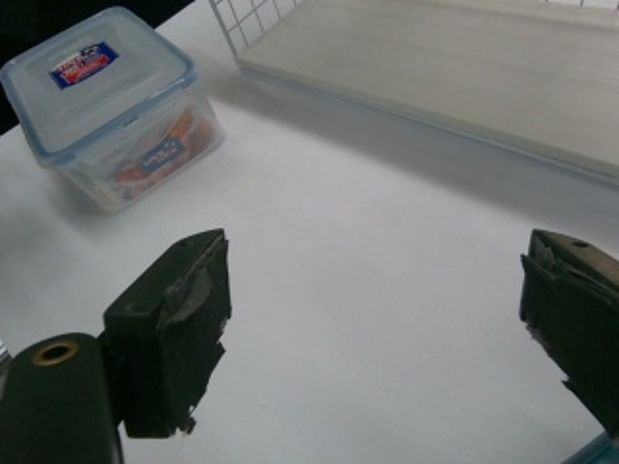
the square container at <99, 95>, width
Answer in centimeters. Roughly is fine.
12 centimeters
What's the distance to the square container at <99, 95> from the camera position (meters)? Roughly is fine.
0.30 meters
